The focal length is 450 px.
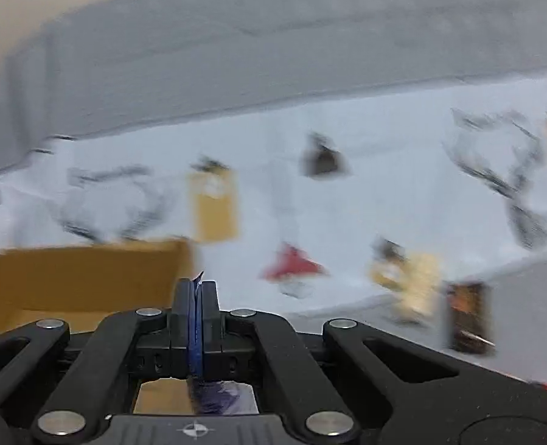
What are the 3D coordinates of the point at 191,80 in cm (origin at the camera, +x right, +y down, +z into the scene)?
(-12.7, -22.5, 69.4)

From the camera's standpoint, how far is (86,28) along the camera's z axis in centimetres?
71.2

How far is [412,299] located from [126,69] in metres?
0.563

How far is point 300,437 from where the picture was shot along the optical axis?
0.194 ft

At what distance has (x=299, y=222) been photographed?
2.126 feet

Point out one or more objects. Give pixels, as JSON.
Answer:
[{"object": "purple snack wrapper", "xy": [219, 397]}]

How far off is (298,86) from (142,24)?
292 millimetres

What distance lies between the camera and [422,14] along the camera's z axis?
695 millimetres

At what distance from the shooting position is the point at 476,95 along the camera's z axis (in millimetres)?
687

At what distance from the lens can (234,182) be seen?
0.666 metres

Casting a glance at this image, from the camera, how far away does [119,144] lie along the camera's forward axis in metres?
0.679

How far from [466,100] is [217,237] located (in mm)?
457

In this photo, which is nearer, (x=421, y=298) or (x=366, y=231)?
(x=421, y=298)

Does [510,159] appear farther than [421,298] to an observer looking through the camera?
Yes

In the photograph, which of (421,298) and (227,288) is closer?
(421,298)

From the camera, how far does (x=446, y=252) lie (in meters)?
0.621

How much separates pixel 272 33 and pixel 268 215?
0.978 ft

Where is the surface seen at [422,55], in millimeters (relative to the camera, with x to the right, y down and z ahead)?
(255, -268, 693)
